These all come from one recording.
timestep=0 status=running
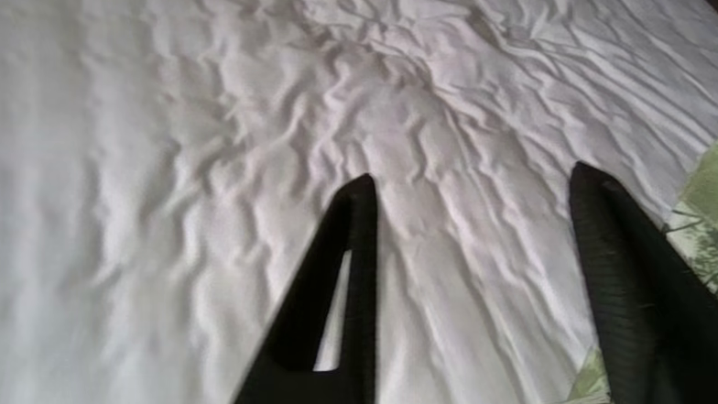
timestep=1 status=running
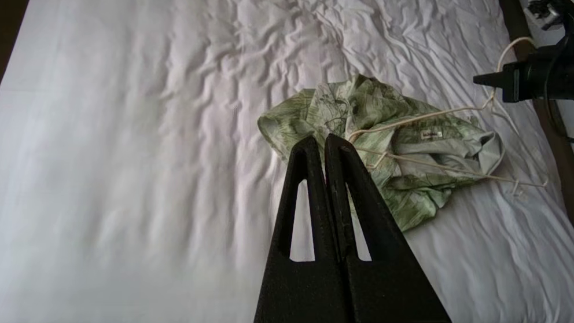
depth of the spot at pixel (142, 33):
66.4 centimeters
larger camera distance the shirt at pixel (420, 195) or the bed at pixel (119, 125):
the shirt
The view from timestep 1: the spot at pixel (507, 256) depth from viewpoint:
73.7 centimeters
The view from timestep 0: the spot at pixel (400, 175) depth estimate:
61.2 centimeters
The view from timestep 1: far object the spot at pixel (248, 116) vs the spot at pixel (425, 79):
the spot at pixel (425, 79)
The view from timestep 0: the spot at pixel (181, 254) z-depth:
51.9 centimeters
